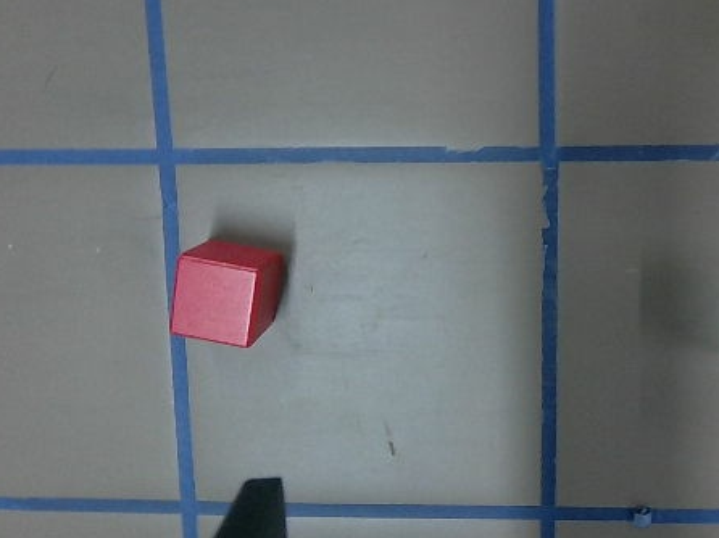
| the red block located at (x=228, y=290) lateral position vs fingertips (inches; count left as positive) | +5.6 |
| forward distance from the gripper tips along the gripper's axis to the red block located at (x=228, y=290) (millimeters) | 268 |
